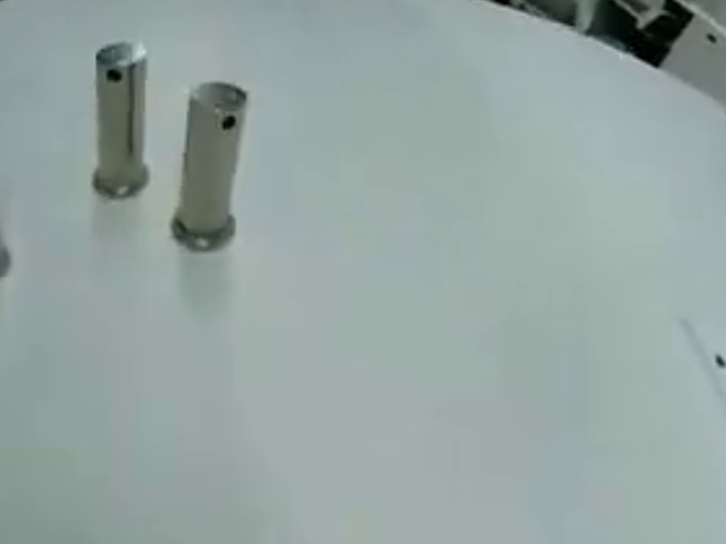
<question>Estimate the camera's range to pixel (68, 379). [cm]</question>
<answer>16.2</answer>
<question>Estimate the camera's range to pixel (195, 9). [cm]</question>
<answer>37.1</answer>
<question>Estimate the camera's range to pixel (475, 322). [cm]</question>
<answer>23.4</answer>
<question>Estimate the camera's range to pixel (618, 172). [cm]</question>
<answer>39.5</answer>
<question>Estimate the camera's range to pixel (45, 529). [cm]</question>
<answer>12.8</answer>
<question>Estimate the camera's range to pixel (154, 1). [cm]</question>
<answer>36.8</answer>
<question>Distance of pixel (128, 226) from the lens, in cm?</question>
<answer>21.2</answer>
